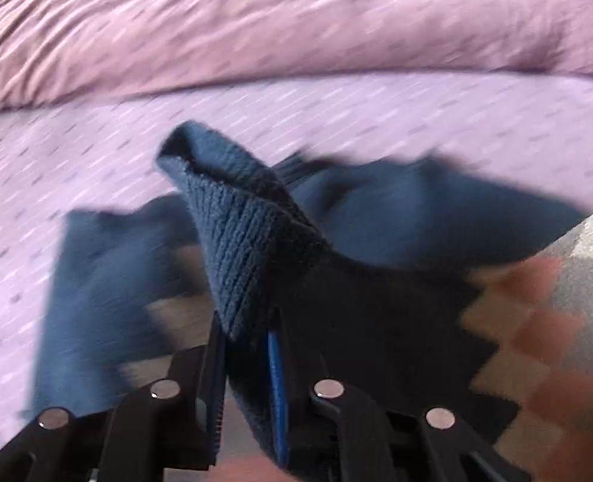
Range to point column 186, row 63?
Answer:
39.3cm
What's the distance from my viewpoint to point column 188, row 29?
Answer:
37.4cm
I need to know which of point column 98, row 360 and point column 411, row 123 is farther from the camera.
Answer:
Point column 411, row 123
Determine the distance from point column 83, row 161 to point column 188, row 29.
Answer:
20.3cm
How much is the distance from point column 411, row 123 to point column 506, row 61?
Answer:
22.4cm
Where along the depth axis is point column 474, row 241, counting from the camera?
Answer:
24.8cm
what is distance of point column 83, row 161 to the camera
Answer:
36.0cm
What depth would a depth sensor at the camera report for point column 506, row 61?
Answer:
40.6cm
